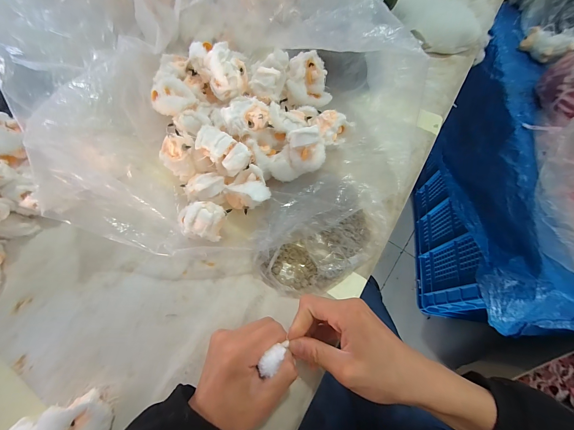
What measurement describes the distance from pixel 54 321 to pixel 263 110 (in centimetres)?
36.4

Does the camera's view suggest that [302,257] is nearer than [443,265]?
Yes

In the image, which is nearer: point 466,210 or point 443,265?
point 466,210

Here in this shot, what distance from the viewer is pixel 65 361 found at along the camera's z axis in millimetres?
292

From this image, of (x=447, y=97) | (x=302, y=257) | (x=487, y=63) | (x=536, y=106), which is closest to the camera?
(x=302, y=257)

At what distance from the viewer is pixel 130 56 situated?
34.2 centimetres

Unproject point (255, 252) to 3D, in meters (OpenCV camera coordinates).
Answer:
(-0.040, 0.048, 0.329)

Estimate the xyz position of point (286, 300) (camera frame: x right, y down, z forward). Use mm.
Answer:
(-1, 106, 322)

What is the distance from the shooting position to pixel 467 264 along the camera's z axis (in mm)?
794

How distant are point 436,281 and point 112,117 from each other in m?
1.019

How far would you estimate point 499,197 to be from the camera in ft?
2.211

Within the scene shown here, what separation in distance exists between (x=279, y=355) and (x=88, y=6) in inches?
21.79

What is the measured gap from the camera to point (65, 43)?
0.370m

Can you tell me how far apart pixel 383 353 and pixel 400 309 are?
89.6cm

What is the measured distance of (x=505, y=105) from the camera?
2.319 ft

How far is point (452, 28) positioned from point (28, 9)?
2.208ft

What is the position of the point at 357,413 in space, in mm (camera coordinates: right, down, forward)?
(105, 295, 389)

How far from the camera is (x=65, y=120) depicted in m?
0.271

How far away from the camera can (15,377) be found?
28.8cm

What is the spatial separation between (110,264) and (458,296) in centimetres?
91.8

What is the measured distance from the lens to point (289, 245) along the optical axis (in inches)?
13.76

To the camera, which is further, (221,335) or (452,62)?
(452,62)

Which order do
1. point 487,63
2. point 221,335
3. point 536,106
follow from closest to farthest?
point 221,335
point 536,106
point 487,63
